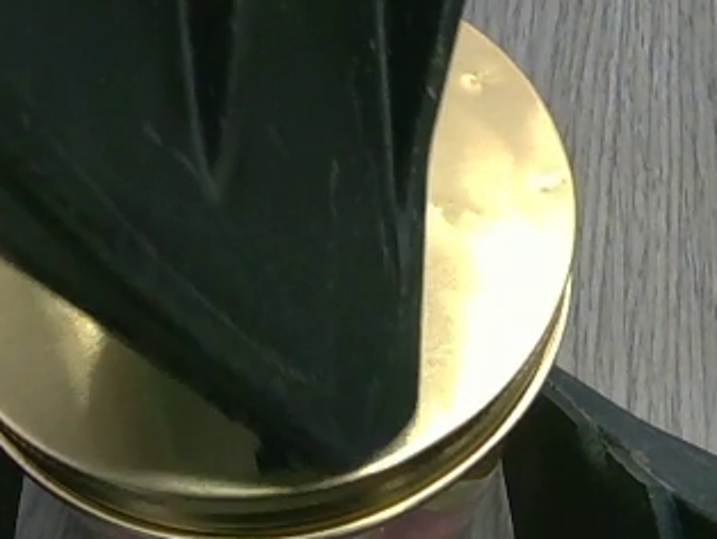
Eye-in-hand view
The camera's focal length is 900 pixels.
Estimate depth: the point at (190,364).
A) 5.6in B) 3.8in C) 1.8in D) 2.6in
D)
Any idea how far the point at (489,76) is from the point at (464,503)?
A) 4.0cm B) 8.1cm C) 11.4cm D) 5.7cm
D)
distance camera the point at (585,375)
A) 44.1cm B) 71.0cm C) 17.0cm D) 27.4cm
C)
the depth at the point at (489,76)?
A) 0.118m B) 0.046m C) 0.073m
A)
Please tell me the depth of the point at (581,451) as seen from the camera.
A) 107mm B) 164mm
A)
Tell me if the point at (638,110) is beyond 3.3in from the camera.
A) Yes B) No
A)
